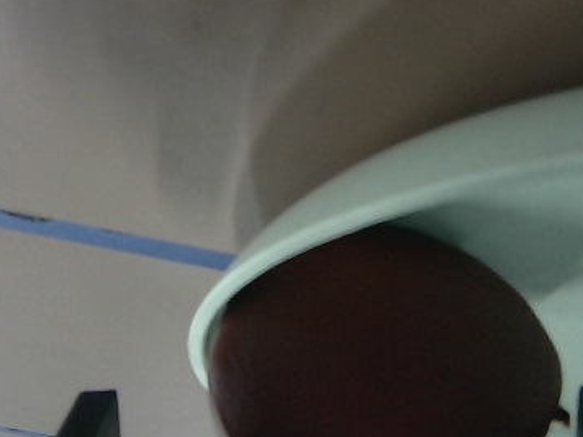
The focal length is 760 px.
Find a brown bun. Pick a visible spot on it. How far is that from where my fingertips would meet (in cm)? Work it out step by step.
Where the fingertips would meet: at (342, 407), depth: about 16.0 cm
Brown bun: at (380, 354), depth: about 12.5 cm
Forward = object depth - fingertip depth = 12.5 - 16.0 = -3.5 cm
Right of the fingertips: about 0.4 cm
Down from the fingertips: about -2.2 cm
Total distance = sqrt(forward^2 + right^2 + down^2) = sqrt((-3.5)^2 + 0.4^2 + (-2.2)^2) = 4.2 cm
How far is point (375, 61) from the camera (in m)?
0.113
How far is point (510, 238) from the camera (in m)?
0.141
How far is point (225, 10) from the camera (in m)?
0.109
